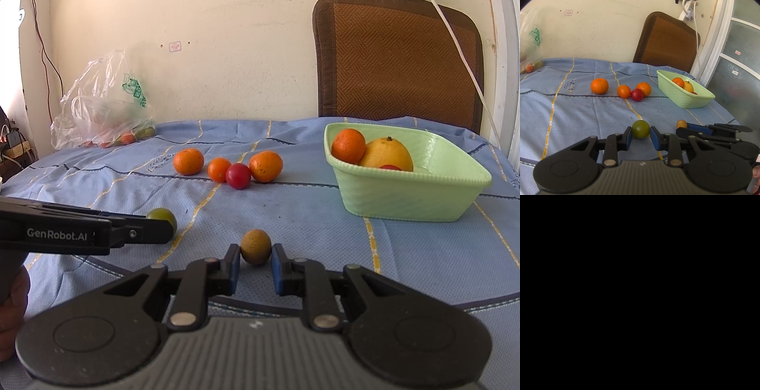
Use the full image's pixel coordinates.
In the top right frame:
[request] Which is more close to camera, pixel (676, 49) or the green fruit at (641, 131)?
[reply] green fruit at (641, 131)
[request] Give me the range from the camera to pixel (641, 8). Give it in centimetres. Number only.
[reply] 33.5
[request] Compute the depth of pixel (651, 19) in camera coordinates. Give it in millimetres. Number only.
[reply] 361
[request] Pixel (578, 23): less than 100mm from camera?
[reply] nope
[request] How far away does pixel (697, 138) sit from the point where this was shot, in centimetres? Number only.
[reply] 9.1
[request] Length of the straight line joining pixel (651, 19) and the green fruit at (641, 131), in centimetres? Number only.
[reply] 43.4
